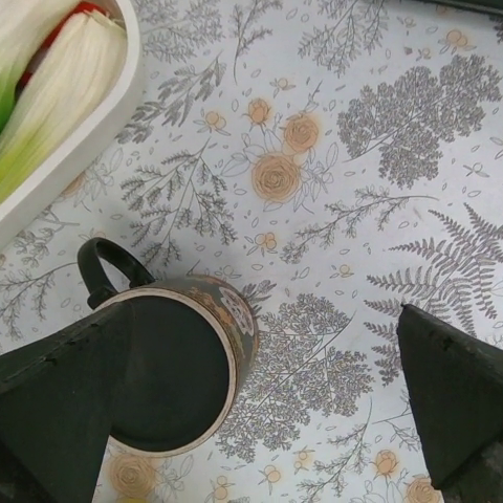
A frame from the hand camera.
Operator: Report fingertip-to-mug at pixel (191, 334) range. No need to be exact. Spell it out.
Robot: one hundred twenty-five millimetres
